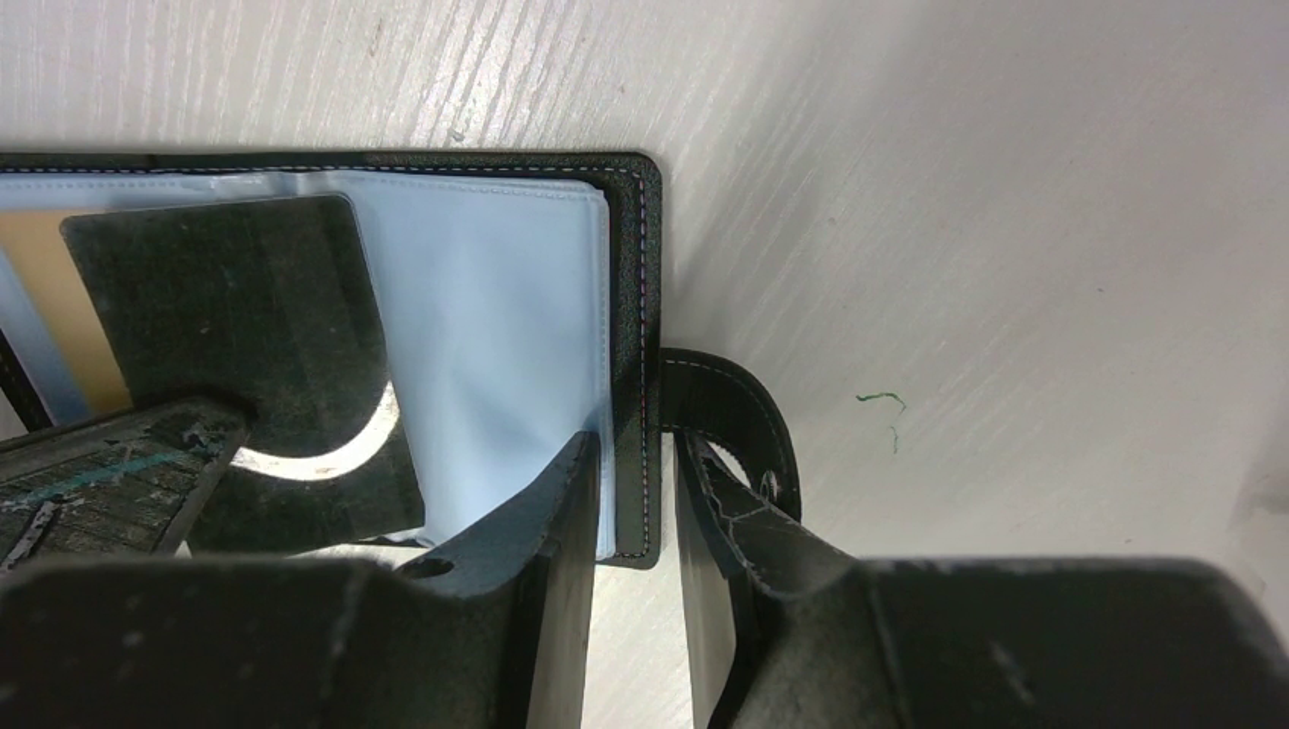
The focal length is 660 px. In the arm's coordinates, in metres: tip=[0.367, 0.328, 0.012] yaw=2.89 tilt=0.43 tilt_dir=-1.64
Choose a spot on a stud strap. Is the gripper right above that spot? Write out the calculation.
Stud strap: pixel (745, 433)
Spot straight below the gripper: (634, 436)
Offset right in the picture ~ 0.025 m
Offset up in the picture ~ 0.002 m
Picture right, in the arm's axes = (cos(yaw), sin(yaw)) = (cos(2.89), sin(2.89)) = (-0.969, 0.249)
Picture up, in the arm's axes = (-sin(yaw), cos(yaw)) = (-0.249, -0.969)
Move = offset right * picture right + offset up * picture up = 0.025 * (-0.969, 0.249) + 0.002 * (-0.249, -0.969) = (-0.025, 0.004) m
New position = tip + move = (0.367, 0.328) + (-0.025, 0.004) = (0.342, 0.332) m
Length of the move = sqrt((-0.025)**2 + 0.004**2) = 0.025 m
Lined up (within 0.02 m)? 0.025 >= 0.02, so no
